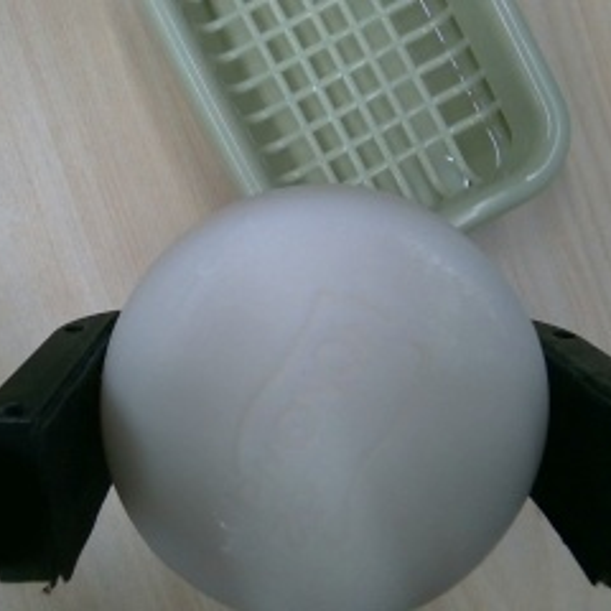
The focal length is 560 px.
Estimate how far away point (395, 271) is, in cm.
6.8
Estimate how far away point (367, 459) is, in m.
0.067
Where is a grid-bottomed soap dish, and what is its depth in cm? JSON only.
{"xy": [365, 87], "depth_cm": 16.3}
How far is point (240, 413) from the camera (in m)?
0.068
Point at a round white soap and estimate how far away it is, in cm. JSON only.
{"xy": [324, 393], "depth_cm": 6.7}
